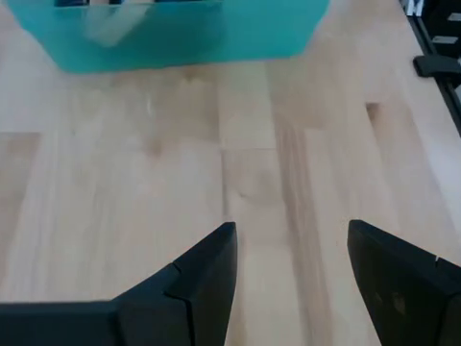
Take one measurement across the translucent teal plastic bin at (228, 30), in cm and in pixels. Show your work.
Real size ≈ 23.0 cm
Opposite edges: (35, 36), (310, 36)
Size in pixels = 310 - 35 = 275 px
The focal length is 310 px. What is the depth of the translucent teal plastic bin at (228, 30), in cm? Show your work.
Distance from the camera = focal length · real size / size in pixels = 310 · 23.0 / 275 = 25.9 cm
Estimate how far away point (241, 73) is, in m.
0.299
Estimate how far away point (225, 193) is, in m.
0.240
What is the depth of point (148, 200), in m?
0.229
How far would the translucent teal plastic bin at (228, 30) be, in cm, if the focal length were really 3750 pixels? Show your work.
Distance from the camera = focal length · real size / size in pixels = 3750 · 23.0 / 275 = 313.6 cm
